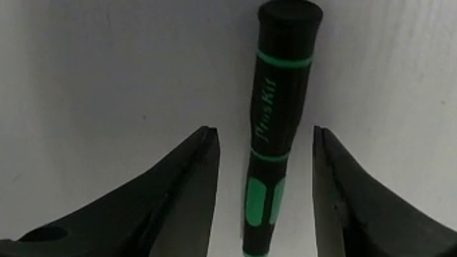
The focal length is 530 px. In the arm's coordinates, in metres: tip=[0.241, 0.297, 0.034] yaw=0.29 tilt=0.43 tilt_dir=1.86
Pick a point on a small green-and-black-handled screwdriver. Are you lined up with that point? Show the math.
Small green-and-black-handled screwdriver: at (290, 22)
Where the gripper would land: (264, 128)
Gap right in the image: about 0.008 m
Gap up in the image: about 0.033 m
Image right, in the arm's axes = (cos(yaw), sin(yaw)) = (cos(0.29), sin(0.29)) = (0.958, 0.286)
Image up, in the arm's axes = (-sin(yaw), cos(yaw)) = (-0.286, 0.958)
Move = gap right * image right + gap up * image up = 0.008 * (0.958, 0.286) + 0.033 * (-0.286, 0.958) = (-0.002, 0.034) m
New position = tip + move = (0.241, 0.297) + (-0.002, 0.034) = (0.239, 0.331) m
Distance to move = sqrt((-0.002)^2 + 0.034^2) = 0.034 m
Lined up (within 0.02 m)? 0.034 >= 0.02, so no
